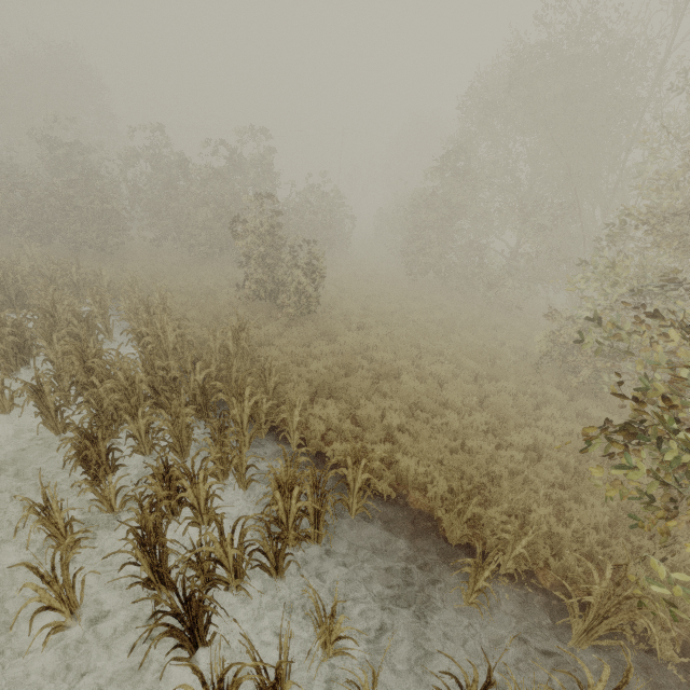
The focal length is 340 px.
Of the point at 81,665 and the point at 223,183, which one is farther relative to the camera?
the point at 223,183

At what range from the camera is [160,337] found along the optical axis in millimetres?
8789

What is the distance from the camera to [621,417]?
9406mm

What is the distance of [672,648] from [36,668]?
315 inches

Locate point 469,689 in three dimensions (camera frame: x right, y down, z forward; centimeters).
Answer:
(123, 340, 341)

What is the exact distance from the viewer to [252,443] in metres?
7.56

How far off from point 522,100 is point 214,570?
68.2ft

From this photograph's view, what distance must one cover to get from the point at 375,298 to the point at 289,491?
12912 mm

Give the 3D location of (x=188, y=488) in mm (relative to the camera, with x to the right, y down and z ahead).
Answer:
(-2323, 2132, 5109)

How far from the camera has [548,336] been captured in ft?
34.8

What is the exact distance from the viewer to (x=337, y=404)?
8508mm

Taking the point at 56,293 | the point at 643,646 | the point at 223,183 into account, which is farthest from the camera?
the point at 223,183

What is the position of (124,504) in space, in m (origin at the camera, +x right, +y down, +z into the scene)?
(-3.70, 2.67, 5.79)

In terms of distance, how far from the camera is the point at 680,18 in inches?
443

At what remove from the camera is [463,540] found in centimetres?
582

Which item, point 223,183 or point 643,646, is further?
point 223,183

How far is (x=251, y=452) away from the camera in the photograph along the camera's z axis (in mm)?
7332

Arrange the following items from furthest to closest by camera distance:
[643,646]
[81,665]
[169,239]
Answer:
1. [169,239]
2. [643,646]
3. [81,665]

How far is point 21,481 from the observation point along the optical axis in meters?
6.46

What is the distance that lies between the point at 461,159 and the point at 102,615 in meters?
20.0

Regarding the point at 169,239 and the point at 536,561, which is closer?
the point at 536,561

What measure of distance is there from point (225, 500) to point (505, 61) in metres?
22.5

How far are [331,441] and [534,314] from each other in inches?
582
